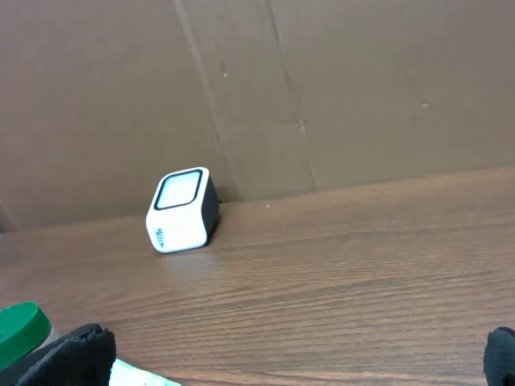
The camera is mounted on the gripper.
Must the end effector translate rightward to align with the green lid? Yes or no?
no

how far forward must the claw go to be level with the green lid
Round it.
around 0.18 metres

